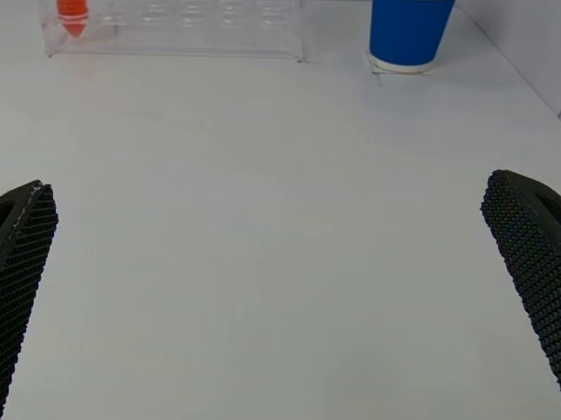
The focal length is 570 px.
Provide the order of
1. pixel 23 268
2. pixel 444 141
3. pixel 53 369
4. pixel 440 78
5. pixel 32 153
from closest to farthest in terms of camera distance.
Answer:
pixel 23 268 → pixel 53 369 → pixel 32 153 → pixel 444 141 → pixel 440 78

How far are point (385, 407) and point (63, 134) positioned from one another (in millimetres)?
288

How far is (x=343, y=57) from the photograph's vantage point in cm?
53.4

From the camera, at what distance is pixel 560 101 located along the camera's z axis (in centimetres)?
46.5

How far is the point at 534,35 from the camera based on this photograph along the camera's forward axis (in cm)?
50.5

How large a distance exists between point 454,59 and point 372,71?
3.45 inches

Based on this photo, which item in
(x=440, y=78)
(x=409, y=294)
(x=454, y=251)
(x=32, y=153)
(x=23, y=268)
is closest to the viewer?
(x=23, y=268)

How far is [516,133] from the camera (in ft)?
1.442

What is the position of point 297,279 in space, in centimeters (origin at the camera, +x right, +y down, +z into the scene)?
(0.8, 3.6, 30.0)

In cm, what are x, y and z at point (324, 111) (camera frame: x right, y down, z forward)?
(3.3, -7.6, 44.8)

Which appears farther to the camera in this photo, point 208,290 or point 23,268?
point 208,290

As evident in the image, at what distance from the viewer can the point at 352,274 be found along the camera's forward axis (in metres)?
0.306

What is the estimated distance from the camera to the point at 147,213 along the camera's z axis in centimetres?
33.4

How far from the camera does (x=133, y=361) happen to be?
0.249 metres

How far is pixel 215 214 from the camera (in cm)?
33.7

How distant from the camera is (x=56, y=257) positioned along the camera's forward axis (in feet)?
0.978

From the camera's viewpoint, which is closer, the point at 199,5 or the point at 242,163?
the point at 242,163

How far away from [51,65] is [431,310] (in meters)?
0.383

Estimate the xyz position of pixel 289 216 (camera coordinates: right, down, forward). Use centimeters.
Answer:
(0.4, 0.4, 34.1)

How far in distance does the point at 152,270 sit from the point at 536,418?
18.9 cm

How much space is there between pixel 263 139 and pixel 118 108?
0.389 ft

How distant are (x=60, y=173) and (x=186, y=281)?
0.130 metres

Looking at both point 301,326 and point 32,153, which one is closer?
point 301,326
